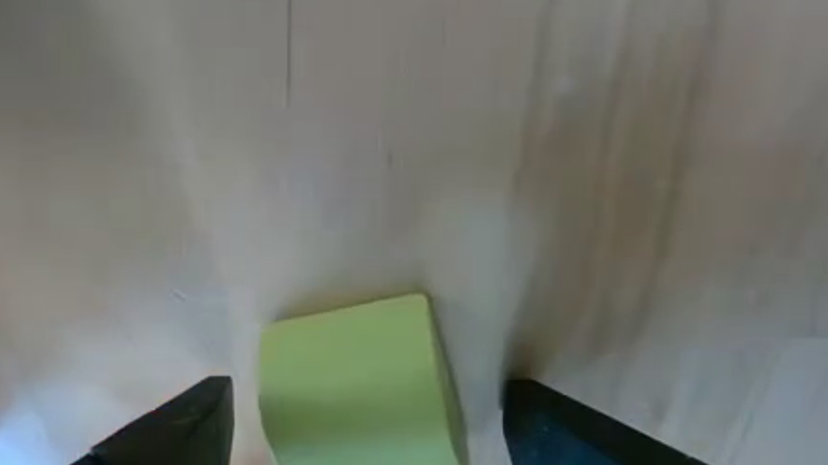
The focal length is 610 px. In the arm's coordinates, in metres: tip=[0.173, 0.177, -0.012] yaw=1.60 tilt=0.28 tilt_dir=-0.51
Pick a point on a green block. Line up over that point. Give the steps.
Green block: at (358, 392)
Spot straight below the gripper: (382, 408)
Error right in the image ≈ -0.003 m
Error up in the image ≈ 0.015 m
Image right, in the arm's axes = (cos(yaw), sin(yaw)) = (cos(1.60), sin(1.60)) = (-0.029, 1.000)
Image up, in the arm's axes = (-sin(yaw), cos(yaw)) = (-1.000, -0.029)
Move = error right · image right + error up · image up = -0.003 · (-0.029, 1.000) + 0.015 · (-1.000, -0.029) = (-0.015, -0.003) m
Goal = tip + move = (0.173, 0.177) + (-0.015, -0.003) = (0.158, 0.174) m
Distance to move = √((-0.015)² + (-0.003)²) = 0.015 m
Lined up already (within 0.02 m)? 0.015 < 0.02, so yes
